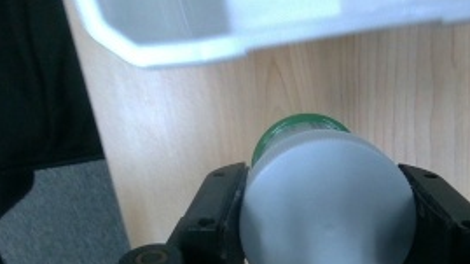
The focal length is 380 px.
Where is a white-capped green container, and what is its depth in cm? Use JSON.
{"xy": [324, 222], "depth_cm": 8.4}
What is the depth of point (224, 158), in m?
0.278
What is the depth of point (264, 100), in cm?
26.8
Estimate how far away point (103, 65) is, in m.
0.252
